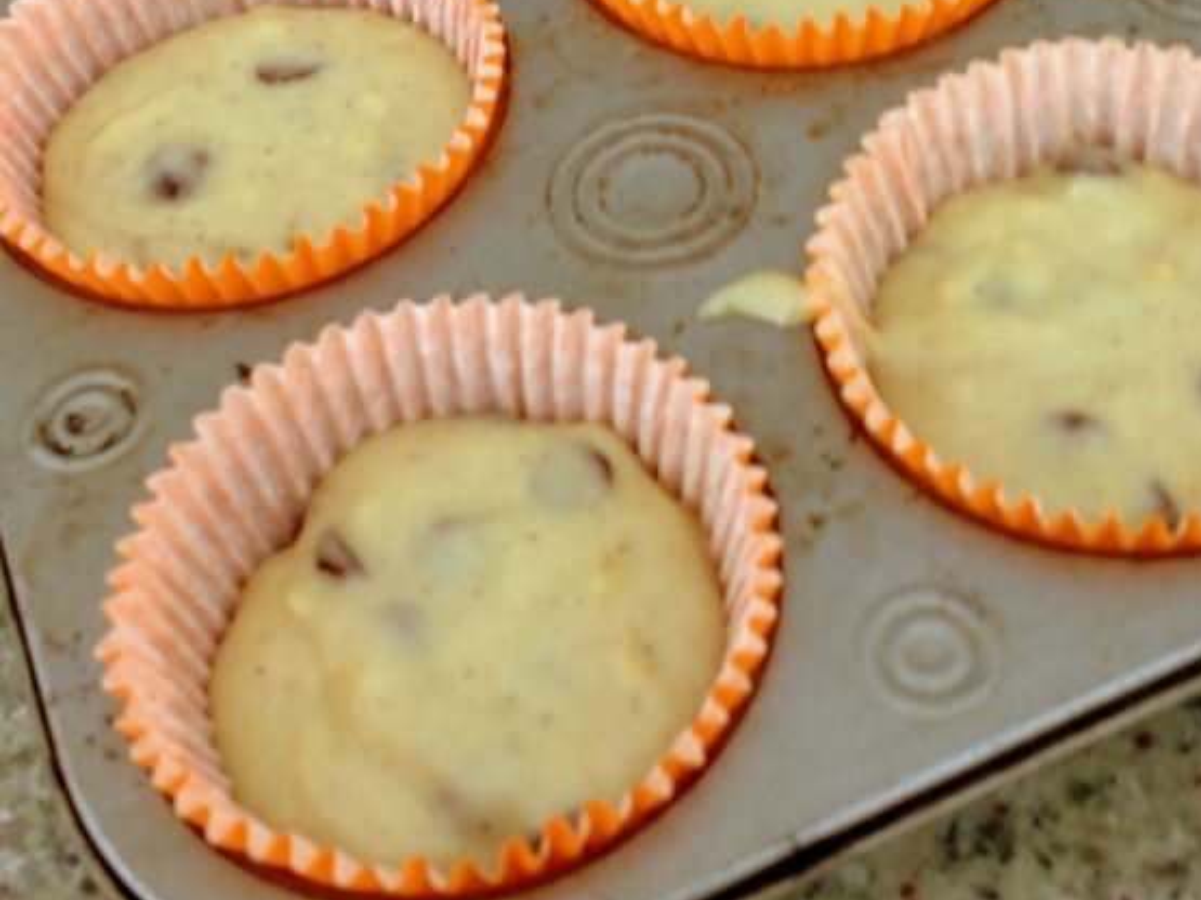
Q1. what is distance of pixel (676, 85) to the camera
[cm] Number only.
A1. 36.0

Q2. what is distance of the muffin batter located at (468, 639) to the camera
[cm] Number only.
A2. 32.0

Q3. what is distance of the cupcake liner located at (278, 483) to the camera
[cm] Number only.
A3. 33.3

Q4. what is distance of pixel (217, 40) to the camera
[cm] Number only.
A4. 38.2

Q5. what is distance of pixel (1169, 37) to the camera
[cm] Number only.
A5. 35.9

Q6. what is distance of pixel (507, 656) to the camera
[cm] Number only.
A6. 31.8

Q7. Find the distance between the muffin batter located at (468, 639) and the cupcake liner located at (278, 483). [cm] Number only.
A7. 2.9

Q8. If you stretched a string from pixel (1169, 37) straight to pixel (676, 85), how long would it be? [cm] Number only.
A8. 5.8

